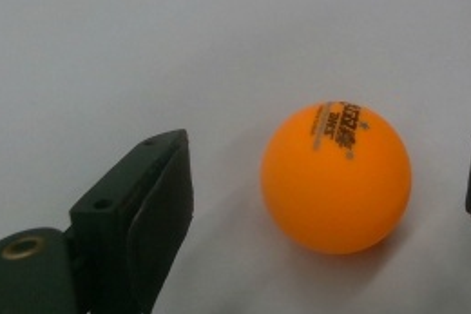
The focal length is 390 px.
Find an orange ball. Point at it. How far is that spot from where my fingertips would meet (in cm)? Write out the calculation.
Where the fingertips would meet: pixel (325, 155), depth ~ 11.4 cm
Orange ball: pixel (336, 171), depth ~ 8.8 cm
Ahead = object depth - fingertip depth = 8.8 - 11.4 = -2.6 cm
Right of the fingertips ~ 0.0 cm
Down from the fingertips ~ 0.2 cm
Straight-line distance = sqrt(ahead**2 + right**2 + down**2) = sqrt((-2.6)**2 + 0.0**2 + 0.2**2) = 2.6 cm
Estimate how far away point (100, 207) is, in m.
0.065
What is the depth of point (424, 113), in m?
0.146
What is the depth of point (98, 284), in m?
0.065
